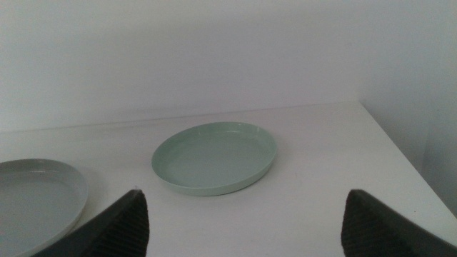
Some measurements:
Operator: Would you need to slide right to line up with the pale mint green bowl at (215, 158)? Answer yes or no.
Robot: no
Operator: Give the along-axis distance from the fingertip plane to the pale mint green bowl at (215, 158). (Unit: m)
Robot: roughly 0.341 meters
